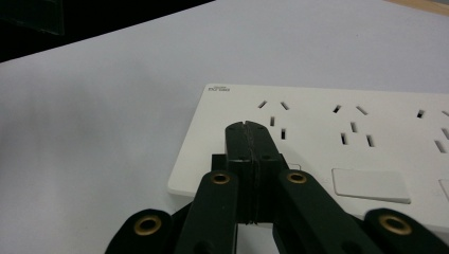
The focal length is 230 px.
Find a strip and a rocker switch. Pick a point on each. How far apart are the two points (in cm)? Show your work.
Strip: pixel (327, 131), depth ~ 12.5 cm
Rocker switch: pixel (371, 185), depth ~ 10.2 cm
Difference across the image ~ 2.5 cm
Depth difference = 12.5 - 10.2 = 2.3 cm
Distance = sqrt(difference across the image**2 + depth difference**2) = sqrt(2.5**2 + 2.3**2) = 3.4 cm
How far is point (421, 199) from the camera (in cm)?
9.6
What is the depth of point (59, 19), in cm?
14.7
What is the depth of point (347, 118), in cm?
13.0
